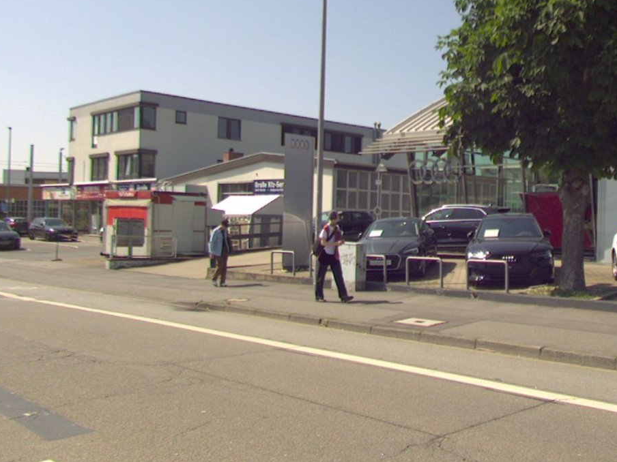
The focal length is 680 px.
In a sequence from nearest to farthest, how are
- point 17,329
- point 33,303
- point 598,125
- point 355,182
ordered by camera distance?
1. point 17,329
2. point 598,125
3. point 33,303
4. point 355,182

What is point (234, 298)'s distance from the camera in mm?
14851

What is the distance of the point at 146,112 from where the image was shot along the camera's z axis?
57080 mm

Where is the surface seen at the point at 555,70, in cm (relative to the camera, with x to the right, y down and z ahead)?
(403, -255, 1060)

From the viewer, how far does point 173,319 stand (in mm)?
11609

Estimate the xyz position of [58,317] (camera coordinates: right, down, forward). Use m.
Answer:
(-4.11, 1.39, 12.18)

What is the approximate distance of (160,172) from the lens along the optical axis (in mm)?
53904

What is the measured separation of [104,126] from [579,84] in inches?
2013

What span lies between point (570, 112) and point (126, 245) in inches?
717

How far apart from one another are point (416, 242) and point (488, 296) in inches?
145

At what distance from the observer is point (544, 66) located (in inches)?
409

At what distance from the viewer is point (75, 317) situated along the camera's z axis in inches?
468

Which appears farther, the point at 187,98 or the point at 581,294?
the point at 187,98

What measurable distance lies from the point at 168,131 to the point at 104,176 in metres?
7.41

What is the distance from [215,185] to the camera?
145 ft

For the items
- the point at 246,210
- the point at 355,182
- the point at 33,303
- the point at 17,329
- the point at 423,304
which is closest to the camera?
the point at 17,329

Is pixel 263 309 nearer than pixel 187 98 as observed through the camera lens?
Yes

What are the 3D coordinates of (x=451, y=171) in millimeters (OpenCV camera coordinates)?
(4929, -2004, 22942)

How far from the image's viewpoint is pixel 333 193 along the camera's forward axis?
35329 millimetres

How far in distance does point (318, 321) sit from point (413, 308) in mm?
1762

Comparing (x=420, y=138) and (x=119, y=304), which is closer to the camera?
(x=119, y=304)

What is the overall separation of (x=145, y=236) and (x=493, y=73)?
16.7 m

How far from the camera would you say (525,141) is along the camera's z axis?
11.9 metres
